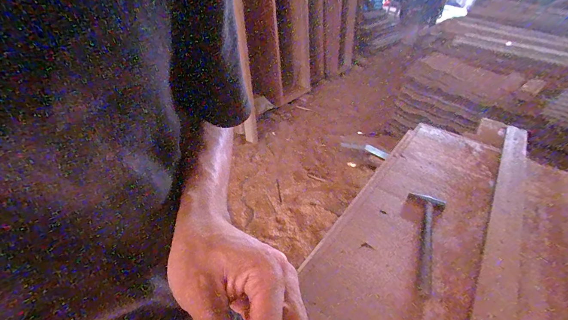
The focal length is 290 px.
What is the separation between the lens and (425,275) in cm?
61.4

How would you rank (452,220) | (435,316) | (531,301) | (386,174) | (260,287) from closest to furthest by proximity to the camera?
1. (260,287)
2. (435,316)
3. (531,301)
4. (452,220)
5. (386,174)

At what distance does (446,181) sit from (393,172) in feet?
0.538

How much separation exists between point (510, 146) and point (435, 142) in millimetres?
355

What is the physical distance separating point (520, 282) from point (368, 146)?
1.793 m

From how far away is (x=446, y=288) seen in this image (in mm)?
590

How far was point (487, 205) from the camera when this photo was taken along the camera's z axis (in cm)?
82.4

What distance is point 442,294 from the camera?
22.73 inches

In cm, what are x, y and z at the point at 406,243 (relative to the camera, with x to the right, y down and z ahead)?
(29.6, 20.2, 69.0)

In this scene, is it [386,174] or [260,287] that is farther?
[386,174]

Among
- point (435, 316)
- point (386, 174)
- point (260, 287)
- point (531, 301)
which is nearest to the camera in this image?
point (260, 287)

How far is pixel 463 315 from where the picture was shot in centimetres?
54.1

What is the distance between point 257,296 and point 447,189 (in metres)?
0.891

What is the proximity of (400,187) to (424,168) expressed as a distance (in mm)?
163

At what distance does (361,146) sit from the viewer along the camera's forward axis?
2.491 meters

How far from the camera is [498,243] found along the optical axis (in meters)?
0.704

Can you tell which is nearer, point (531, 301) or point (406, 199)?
point (531, 301)

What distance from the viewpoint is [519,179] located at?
1073mm

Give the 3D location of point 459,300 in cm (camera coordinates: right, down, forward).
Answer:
(34.7, 27.9, 56.6)

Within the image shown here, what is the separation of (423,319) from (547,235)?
0.507 metres

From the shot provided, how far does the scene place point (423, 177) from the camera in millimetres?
940

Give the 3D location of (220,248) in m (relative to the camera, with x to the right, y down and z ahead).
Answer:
(-0.041, 0.057, 0.183)

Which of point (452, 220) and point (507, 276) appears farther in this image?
point (452, 220)
